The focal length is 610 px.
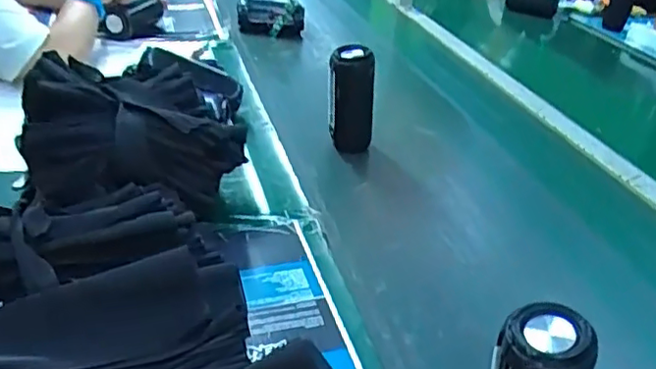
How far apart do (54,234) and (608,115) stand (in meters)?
1.52

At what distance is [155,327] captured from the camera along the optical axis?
0.48m

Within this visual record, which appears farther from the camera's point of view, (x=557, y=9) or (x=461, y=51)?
(x=557, y=9)

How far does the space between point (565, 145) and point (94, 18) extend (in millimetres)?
738

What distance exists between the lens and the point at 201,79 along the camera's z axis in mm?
785

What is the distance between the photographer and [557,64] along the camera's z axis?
168.3 cm

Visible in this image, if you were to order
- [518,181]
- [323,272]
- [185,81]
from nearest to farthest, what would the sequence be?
[323,272], [185,81], [518,181]

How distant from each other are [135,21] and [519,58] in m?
1.20

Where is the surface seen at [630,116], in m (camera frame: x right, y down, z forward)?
(0.821, -0.186, 1.589)

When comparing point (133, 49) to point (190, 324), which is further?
point (133, 49)

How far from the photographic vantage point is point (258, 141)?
83.2cm

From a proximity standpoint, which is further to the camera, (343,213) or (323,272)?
(343,213)

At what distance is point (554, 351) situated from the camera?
1.235 feet

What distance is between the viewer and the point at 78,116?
1.953ft

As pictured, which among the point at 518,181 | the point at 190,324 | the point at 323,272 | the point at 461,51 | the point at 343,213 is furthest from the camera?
the point at 461,51

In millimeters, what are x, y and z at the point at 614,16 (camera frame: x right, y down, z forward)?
(691, -407, 1427)

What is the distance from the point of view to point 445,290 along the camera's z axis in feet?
2.09

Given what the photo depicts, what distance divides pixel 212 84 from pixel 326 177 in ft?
0.63

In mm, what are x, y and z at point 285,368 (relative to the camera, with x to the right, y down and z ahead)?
(-31, 136, 450)

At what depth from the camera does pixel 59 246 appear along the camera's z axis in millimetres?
521

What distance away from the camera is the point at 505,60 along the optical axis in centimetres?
185.8

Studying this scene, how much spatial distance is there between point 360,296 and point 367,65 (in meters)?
0.33

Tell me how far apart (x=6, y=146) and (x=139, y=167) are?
0.41m
